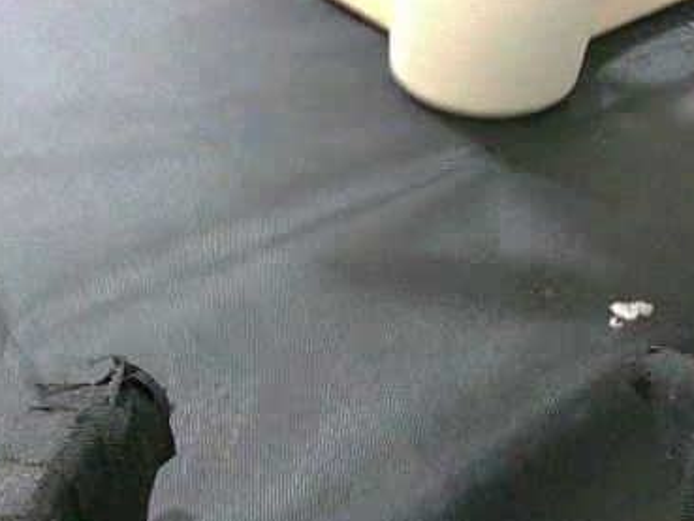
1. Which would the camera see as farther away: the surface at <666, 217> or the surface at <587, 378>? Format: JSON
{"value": "surface at <666, 217>"}
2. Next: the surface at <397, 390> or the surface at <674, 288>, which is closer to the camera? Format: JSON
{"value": "surface at <397, 390>"}
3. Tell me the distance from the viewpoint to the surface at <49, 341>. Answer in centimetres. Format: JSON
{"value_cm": 15.8}
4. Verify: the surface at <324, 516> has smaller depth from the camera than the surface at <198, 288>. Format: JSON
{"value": true}
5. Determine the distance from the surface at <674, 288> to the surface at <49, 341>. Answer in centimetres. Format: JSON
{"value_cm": 14.0}
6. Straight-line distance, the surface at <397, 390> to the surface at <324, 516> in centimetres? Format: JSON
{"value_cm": 3.2}
